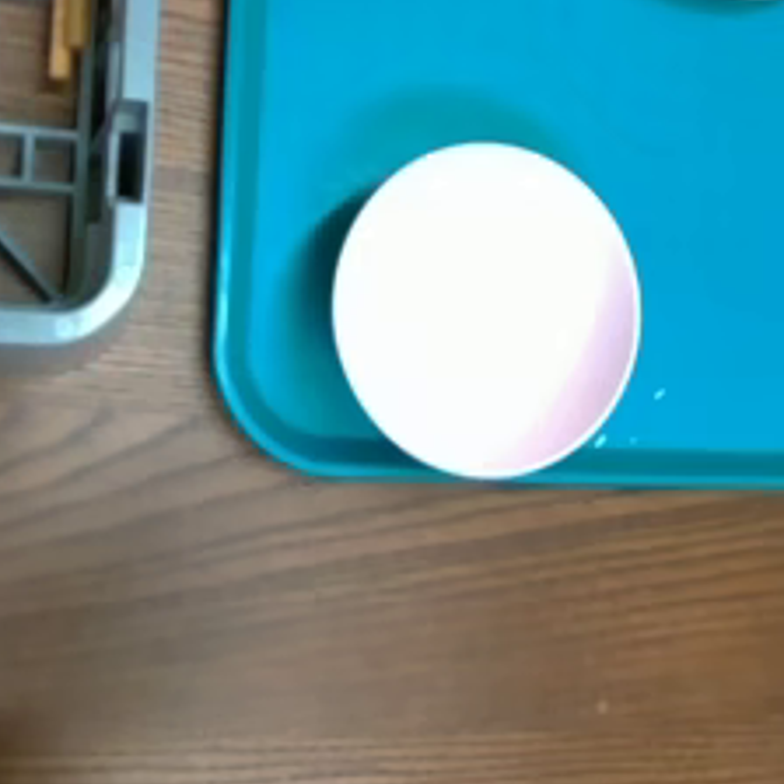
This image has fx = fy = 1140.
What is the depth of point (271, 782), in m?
0.426
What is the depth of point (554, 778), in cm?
46.6
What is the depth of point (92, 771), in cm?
40.4
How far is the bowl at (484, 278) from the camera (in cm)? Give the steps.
Actual span: about 12.1 cm
Opposite edges: (486, 145), (486, 477)
Span in the image = 477 - 145 = 332 px
Depth = focal length * actual span / span in the image = 1140 * 12.1 / 332 = 41.5 cm
